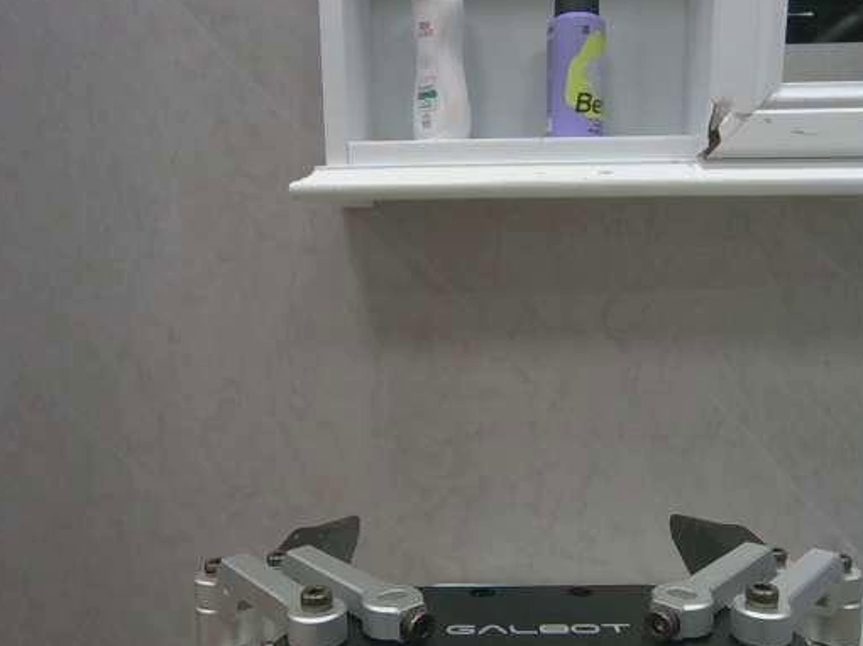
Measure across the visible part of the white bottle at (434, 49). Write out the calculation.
Physical size ≈ 3.5 cm
Edges: (417, 49), (462, 49)
Size in pixels = 462 - 417 = 45 px
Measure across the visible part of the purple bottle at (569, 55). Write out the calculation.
Physical size ≈ 4.2 cm
Edges: (548, 55), (604, 56)
Size in pixels = √((604 - 548)² + (56 - 55)²) = 56 px
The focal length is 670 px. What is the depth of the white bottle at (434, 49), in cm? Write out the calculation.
Depth = focal length × physical size / size in pixels = 670 × 3.5 / 45 = 52.1 cm
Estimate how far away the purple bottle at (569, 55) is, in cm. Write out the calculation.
Depth = focal length × physical size / size in pixels = 670 × 4.2 / 56 = 50.2 cm
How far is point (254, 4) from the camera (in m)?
0.583
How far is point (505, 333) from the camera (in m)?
0.617
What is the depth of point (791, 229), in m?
0.574
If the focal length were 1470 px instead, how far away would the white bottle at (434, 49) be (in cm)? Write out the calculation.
Depth = focal length × physical size / size in pixels = 1470 × 3.5 / 45 = 114.3 cm
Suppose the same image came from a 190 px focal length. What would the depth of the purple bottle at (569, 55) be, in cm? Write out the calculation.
Depth = focal length × physical size / size in pixels = 190 × 4.2 / 56 = 14.2 cm
